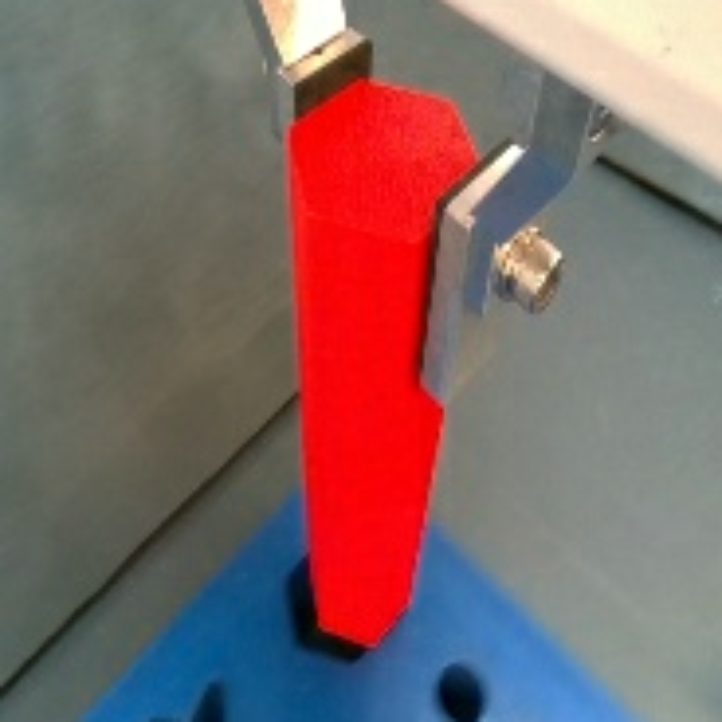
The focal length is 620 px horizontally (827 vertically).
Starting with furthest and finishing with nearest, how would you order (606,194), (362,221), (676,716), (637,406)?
(606,194) → (637,406) → (676,716) → (362,221)

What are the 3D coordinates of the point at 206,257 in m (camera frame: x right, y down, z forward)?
(-0.083, -0.041, 0.331)

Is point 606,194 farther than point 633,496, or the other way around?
point 606,194

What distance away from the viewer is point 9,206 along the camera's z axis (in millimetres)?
277

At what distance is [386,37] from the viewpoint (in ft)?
1.34

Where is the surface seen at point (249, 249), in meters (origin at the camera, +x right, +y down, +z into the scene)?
(-0.063, -0.046, 0.346)

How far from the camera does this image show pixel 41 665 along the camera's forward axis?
274mm

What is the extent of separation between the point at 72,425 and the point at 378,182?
21.7 cm

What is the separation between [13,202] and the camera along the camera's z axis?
0.28 m

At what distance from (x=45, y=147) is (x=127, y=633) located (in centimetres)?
17.7

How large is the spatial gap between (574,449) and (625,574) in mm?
62

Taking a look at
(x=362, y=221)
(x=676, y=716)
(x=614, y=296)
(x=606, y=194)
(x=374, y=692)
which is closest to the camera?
(x=362, y=221)

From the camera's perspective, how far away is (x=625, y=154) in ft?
1.64

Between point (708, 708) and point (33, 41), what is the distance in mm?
385

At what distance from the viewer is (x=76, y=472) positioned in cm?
28.6

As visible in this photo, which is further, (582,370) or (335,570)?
(582,370)

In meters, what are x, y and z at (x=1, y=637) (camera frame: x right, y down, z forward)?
(-0.160, 0.092, 0.262)

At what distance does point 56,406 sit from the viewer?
0.28 meters

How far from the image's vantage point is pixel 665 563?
1.014ft

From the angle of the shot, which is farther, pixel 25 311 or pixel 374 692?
pixel 25 311

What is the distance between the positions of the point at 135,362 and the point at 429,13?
268 millimetres

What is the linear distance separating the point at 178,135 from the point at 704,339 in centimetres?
33.2

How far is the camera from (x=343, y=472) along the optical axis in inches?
6.54
